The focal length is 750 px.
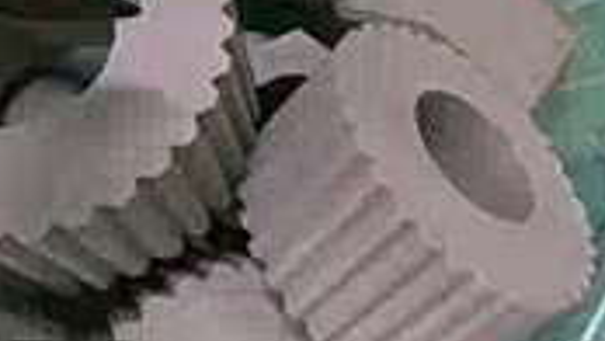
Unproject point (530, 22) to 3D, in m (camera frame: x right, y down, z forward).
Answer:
(0.085, -0.056, 0.273)

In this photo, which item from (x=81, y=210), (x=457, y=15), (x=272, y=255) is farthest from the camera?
(x=457, y=15)

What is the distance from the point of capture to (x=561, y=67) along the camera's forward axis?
0.287 meters

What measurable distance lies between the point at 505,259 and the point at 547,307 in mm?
19

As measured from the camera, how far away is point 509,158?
235 millimetres

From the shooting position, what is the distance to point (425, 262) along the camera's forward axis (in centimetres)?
18.9

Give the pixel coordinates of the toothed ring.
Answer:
[137, 106]

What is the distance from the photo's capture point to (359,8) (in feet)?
0.962

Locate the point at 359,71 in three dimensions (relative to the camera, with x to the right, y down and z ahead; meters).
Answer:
(0.017, -0.028, 0.211)

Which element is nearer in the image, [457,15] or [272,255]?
[272,255]

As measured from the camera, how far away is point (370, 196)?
0.189 metres

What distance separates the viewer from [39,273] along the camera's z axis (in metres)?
0.199

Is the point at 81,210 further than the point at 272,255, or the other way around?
the point at 272,255

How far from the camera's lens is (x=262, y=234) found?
21.4 cm

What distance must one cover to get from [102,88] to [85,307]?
0.066 meters

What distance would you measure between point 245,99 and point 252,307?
0.060m

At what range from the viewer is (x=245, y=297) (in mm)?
223

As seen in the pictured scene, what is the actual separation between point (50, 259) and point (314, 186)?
0.065 metres
